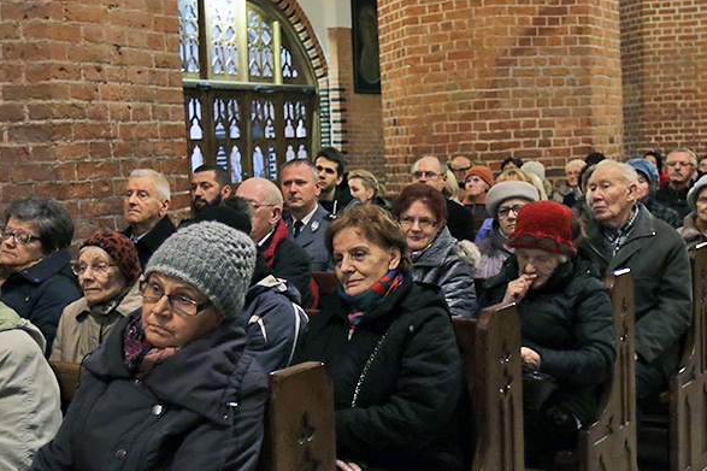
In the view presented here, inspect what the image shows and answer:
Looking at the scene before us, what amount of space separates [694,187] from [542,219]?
2.35m

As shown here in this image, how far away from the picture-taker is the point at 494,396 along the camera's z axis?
327cm

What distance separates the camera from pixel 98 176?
5.23 meters

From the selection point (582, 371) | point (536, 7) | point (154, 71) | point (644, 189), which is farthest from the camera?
point (536, 7)

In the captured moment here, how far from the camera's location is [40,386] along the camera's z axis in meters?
2.85

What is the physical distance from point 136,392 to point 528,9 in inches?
269

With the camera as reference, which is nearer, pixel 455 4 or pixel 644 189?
pixel 644 189

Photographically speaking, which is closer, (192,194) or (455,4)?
(192,194)

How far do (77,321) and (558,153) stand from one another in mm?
5740

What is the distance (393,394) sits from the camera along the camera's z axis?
3.12 metres

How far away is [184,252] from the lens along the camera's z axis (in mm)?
2583

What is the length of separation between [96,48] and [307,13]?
39.7 ft

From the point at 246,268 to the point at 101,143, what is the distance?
2.81 meters

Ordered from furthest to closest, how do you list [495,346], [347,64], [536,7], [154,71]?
1. [347,64]
2. [536,7]
3. [154,71]
4. [495,346]

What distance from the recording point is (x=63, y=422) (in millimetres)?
2649

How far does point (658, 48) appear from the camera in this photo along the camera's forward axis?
44.9ft

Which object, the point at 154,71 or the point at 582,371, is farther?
the point at 154,71

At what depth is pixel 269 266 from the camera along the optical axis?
4930 millimetres

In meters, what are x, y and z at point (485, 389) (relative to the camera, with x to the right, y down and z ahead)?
(0.41, 0.47, 3.23)

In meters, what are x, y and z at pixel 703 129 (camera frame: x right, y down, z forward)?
(4.52, -1.37, 13.56)

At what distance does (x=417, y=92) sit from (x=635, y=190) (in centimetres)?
438

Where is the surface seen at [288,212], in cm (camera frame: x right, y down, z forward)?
(-38, -13, 630)

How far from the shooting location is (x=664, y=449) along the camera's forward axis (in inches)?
219
